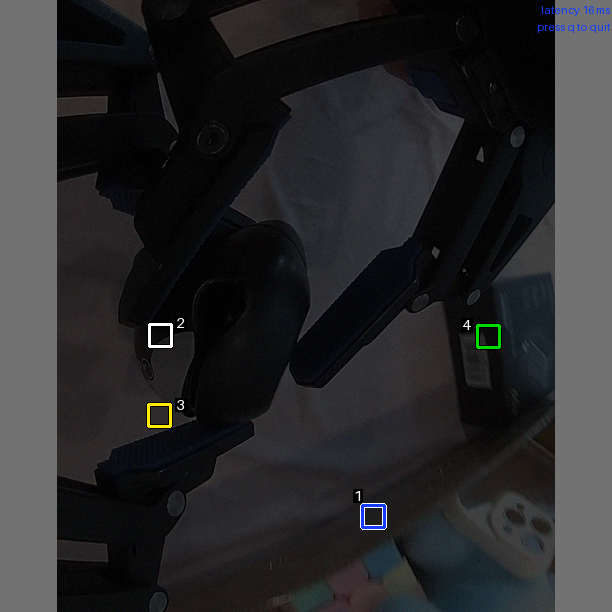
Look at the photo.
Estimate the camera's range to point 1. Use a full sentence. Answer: From the viewpoint of this photo, point 1 is 13.2 cm away.
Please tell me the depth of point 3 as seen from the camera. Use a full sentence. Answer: The depth of point 3 is 13.1 cm.
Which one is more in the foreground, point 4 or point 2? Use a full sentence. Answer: Between point 4 and point 2, the one more in the foreground is point 2.
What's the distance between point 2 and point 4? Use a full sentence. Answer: distance from point 2 to point 4 is roughly 16.9 cm
